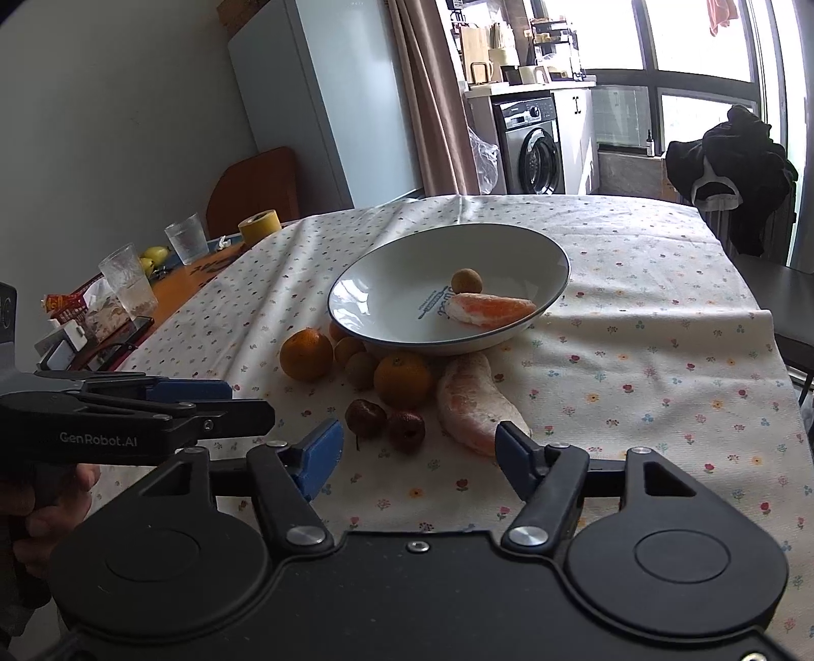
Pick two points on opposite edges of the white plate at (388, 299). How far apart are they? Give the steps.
Actual size ≈ 19.5 cm
Edge pixels: (329, 311), (569, 269)
Size in the image = √((569 − 329)² + (311 − 269)²) = 244 px
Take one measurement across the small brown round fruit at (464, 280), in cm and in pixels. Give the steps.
Actual size ≈ 2.7 cm
Edge pixels: (451, 280), (482, 281)
Size in the image = √((482 − 451)² + (281 − 280)²) = 31 px
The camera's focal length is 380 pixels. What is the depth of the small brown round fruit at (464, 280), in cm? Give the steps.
Depth = focal length × actual size / size in the image = 380 × 2.7 / 31 = 33.1 cm
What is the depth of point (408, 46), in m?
1.052
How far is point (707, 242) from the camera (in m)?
0.340
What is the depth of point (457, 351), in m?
0.253
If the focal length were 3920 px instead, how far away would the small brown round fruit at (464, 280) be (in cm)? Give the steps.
Depth = focal length × actual size / size in the image = 3920 × 2.7 / 31 = 341.4 cm
